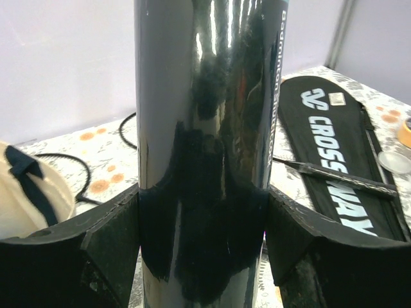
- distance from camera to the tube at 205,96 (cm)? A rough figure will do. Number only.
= 9
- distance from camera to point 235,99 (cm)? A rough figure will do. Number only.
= 9
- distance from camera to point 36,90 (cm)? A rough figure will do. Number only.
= 59
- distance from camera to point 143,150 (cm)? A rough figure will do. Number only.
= 11
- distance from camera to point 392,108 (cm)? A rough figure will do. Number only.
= 71
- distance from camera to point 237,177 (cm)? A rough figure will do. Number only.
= 10
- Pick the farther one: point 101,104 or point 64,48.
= point 101,104
